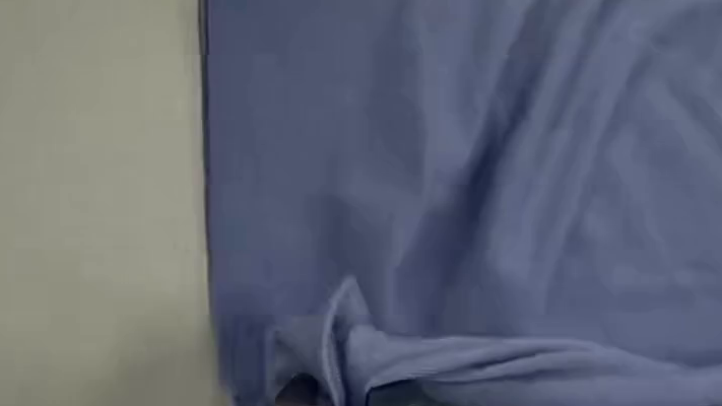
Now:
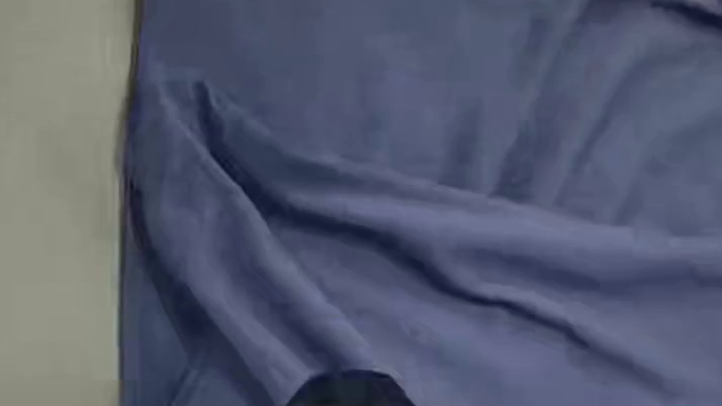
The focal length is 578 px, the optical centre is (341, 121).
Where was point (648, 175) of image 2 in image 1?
[655, 47]
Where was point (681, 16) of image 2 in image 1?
out of view
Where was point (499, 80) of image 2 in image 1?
out of view
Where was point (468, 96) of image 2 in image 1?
out of view
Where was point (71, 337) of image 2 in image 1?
[159, 145]
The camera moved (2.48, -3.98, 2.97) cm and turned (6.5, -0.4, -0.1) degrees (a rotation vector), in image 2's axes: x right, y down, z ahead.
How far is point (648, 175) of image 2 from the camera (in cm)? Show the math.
Same point in image 1: (655, 47)
Lens distortion: too large to triangulate
Depth by eye ≈ 30.2 cm
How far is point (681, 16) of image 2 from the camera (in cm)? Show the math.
Same point in image 1: out of view, so can't triangulate
Depth by eye ≈ 39.3 cm
